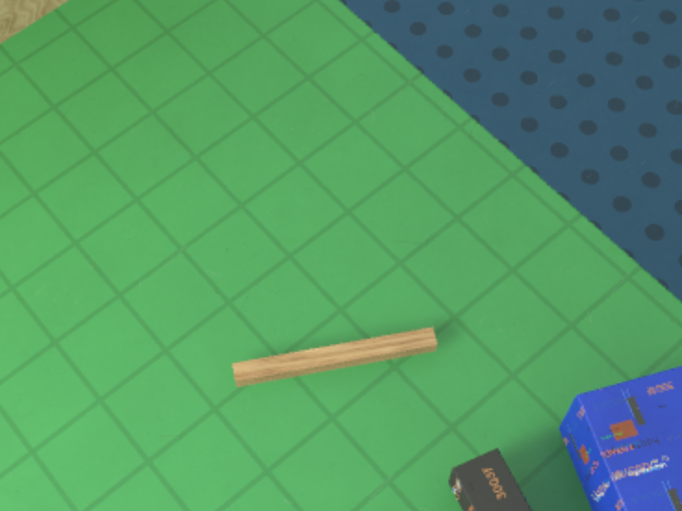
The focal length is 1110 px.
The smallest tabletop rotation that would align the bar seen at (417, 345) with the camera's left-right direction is 11°.
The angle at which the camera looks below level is 63°.
